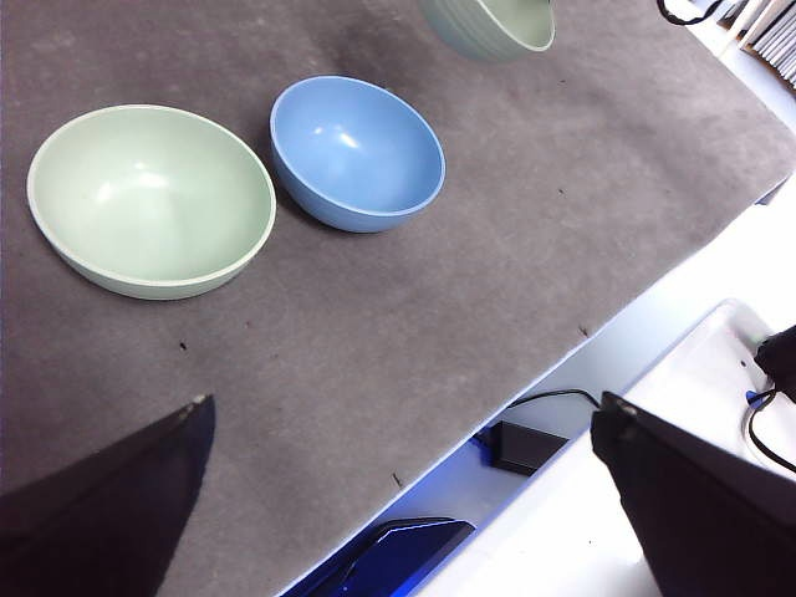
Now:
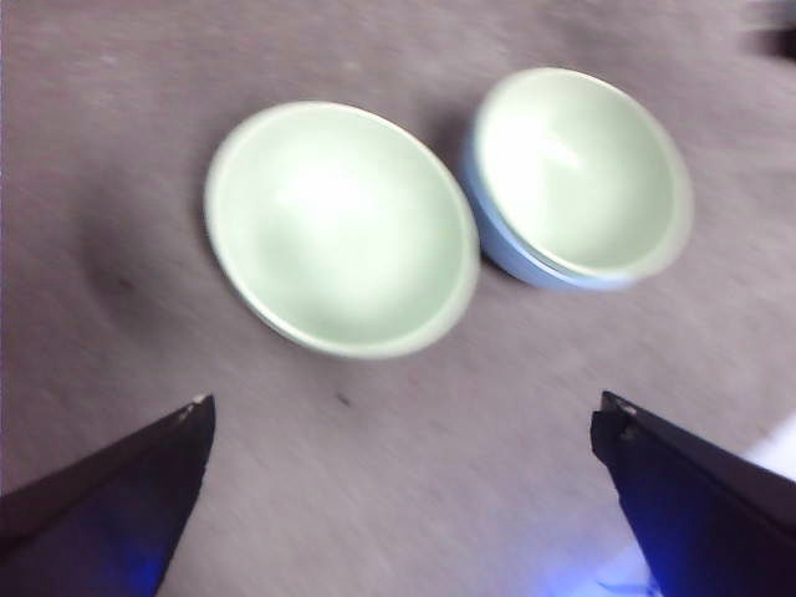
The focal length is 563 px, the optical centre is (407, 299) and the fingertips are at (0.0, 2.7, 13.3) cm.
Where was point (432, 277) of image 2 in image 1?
[248, 228]
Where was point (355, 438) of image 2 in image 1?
[195, 374]
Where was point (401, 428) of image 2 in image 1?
[239, 361]
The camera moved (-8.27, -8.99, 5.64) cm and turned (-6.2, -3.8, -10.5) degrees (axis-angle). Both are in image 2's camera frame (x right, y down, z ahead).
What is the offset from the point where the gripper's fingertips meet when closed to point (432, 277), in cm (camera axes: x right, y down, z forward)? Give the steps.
Match in image 1: (248, 228)
Lens distortion: small
With the camera's turn undone = (248, 228) rotated by (6.2, 3.8, 10.5) degrees = (306, 142)
Disparity in y = 142 − 277 = -135 px
Pixels from centre = 142 − 299 = -157 px
Depth = (focal length × move down − pixels from centre × move ahead) / disparity = (563 × (-8.99) − (-157) × 5.64) / (-135) = (-5061.37 − (-885.48)) / (-135) = -4175.89 / (-135) = 30.9 cm
Right of the camera = (x − centre x) × depth / focal length = (432 − 407) × 30.9 / 563 = 1.4 cm
Down from the camera = (y − centre y) × depth / focal length = (277 − 299) × 30.9 / 563 = -1.2 cm
From the fingertips = (right, down, depth) − fingertips = (1.4, -1.2, 30.9) − (0.0, 2.7, 13.3) = (1.4, -3.9, 17.6) cm
Between the fingers? no
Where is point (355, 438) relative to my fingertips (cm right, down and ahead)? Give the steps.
Match in image 1: (195, 374)
Lens distortion: small
With the camera's turn undone = (195, 374) rotated by (6.2, 3.8, 10.5) degrees = (233, 277)
Disparity in y = 277 − 438 = -161 px
Pixels from centre = 277 − 299 = -22 px
Depth = (focal length × move down − pixels from centre × move ahead) / disparity = (563 × (-8.99) − (-22) × 5.64) / (-161) = (-5061.37 − (-124.08)) / (-161) = -4937.29 / (-161) = 30.7 cm
Right of the camera = (x − centre x) × depth / focal length = (355 − 407) × 30.7 / 563 = -2.8 cm
Down from the camera = (y − centre y) × depth / focal length = (438 − 299) × 30.7 / 563 = 7.6 cm
From the fingertips = (right, down, depth) − fingertips = (-2.8, 7.6, 30.7) − (0.0, 2.7, 13.3) = (-2.8, 4.9, 17.4) cm
Between the fingers? no
